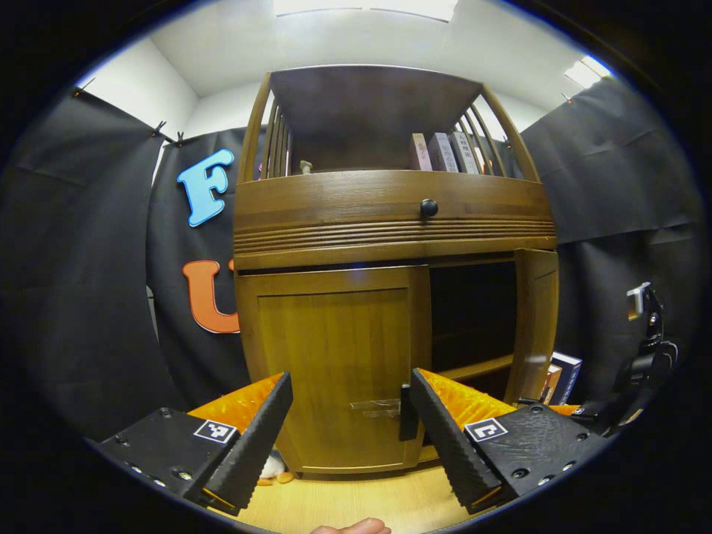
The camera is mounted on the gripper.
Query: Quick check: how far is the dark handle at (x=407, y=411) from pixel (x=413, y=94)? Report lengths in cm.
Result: 83.9 centimetres.
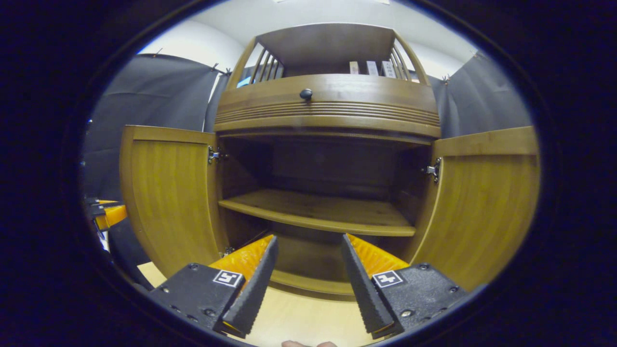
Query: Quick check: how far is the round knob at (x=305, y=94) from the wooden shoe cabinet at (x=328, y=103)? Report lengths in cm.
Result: 4.9 centimetres.
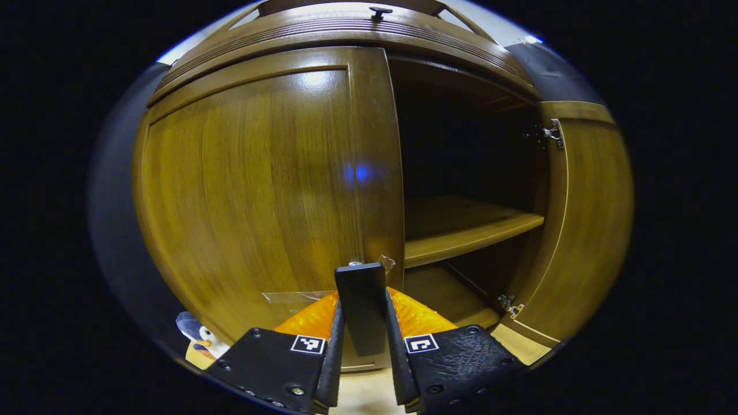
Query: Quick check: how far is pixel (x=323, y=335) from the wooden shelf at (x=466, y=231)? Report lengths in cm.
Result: 18.1 centimetres.
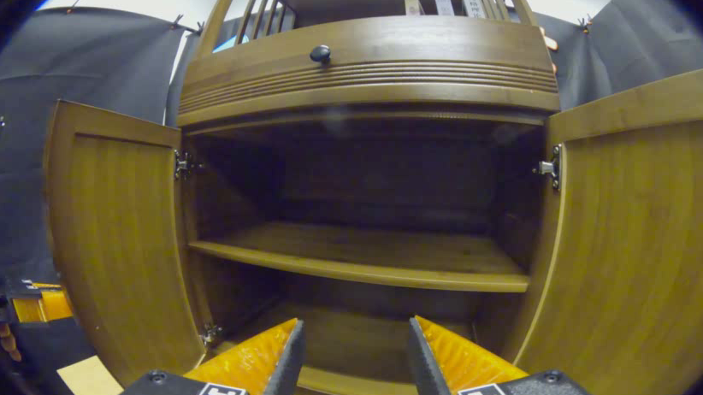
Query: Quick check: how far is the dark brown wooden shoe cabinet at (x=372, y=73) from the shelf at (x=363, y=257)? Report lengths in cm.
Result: 28.4 centimetres.
